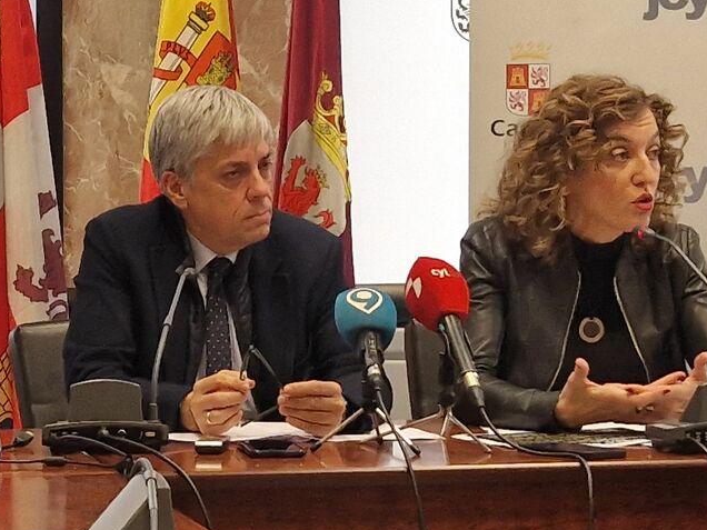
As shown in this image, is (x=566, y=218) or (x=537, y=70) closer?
(x=566, y=218)

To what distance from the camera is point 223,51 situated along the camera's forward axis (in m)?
3.83

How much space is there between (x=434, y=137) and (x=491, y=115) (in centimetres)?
79

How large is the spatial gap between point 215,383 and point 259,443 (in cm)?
16

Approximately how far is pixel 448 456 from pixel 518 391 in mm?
497

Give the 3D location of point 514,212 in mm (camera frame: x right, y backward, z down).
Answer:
(302, -2929, -100)

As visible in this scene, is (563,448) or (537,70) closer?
(563,448)

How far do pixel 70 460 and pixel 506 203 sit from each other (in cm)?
123

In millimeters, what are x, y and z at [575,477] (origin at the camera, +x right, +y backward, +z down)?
(303, -2140, 293)

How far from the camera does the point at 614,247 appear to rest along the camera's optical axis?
9.53 feet

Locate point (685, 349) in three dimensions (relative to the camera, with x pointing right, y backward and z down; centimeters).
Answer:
(62, -295, 16)

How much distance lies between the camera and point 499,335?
286cm

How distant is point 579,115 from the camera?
289cm

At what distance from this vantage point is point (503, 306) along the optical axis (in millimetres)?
2898

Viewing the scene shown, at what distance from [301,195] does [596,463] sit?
1.81 meters

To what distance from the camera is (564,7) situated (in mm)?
3730

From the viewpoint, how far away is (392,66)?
4451mm

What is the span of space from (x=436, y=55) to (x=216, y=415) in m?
2.45

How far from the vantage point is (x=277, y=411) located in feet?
8.84

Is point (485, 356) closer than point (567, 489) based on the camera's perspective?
No

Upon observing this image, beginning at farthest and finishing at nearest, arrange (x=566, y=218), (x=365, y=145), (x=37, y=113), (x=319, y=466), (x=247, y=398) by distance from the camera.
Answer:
(x=365, y=145) → (x=37, y=113) → (x=566, y=218) → (x=247, y=398) → (x=319, y=466)

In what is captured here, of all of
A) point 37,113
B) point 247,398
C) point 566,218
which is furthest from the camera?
point 37,113

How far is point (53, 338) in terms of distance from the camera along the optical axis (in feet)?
9.13
